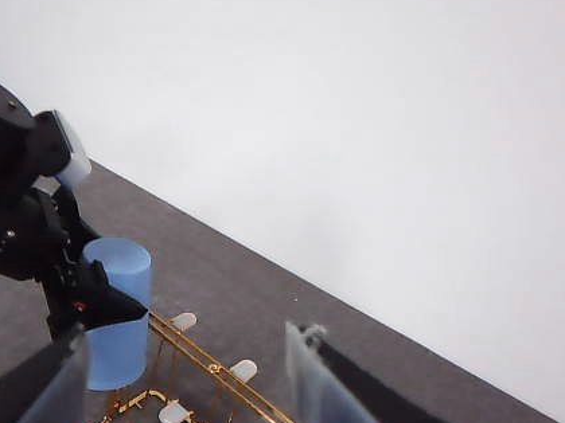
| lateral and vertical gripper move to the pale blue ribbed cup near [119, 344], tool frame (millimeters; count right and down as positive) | (-64, 192) |
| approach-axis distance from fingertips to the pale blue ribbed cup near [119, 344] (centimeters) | 30 |
